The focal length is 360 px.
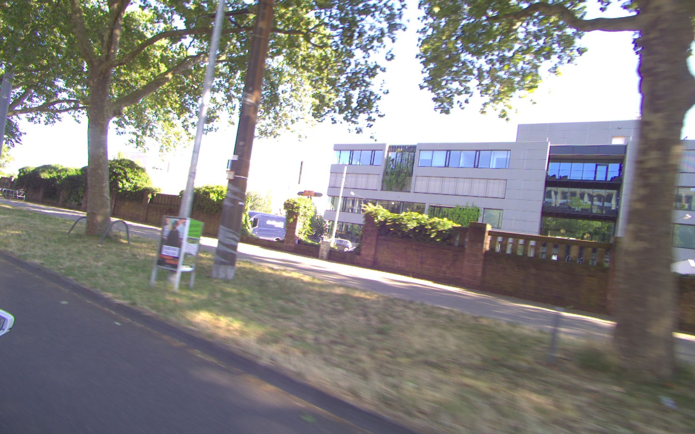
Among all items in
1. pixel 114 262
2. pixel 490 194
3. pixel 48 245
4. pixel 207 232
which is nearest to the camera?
pixel 114 262

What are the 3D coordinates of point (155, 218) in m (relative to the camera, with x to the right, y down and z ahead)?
(-13.87, -0.59, 25.55)

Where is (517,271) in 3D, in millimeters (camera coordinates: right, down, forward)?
(6269, 1600, 13266)

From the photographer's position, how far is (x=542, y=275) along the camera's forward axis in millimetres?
12851

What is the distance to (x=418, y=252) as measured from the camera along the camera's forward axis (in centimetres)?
1530

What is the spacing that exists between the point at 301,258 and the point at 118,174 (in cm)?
2082

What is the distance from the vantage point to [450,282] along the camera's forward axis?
1436 cm

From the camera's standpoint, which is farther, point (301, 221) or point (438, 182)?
point (438, 182)

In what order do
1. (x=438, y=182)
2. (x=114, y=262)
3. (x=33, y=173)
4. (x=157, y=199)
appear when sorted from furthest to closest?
1. (x=438, y=182)
2. (x=33, y=173)
3. (x=157, y=199)
4. (x=114, y=262)

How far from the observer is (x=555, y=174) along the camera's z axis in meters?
45.4

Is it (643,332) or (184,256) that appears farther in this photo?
(184,256)

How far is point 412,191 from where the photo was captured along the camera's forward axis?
171 feet

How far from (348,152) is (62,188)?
38.0 m

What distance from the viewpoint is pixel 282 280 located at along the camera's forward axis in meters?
9.44

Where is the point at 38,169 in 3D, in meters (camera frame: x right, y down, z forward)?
(-30.75, -5.50, 35.32)

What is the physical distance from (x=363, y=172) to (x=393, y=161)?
17.5ft

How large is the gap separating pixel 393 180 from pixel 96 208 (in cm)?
4557

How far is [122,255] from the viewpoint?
9346 mm

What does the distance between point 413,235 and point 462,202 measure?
3540cm

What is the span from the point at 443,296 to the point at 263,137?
47.5 ft

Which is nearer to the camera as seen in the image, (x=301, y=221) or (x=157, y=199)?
(x=301, y=221)

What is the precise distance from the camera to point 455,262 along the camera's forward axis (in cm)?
1445

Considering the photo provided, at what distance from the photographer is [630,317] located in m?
4.53
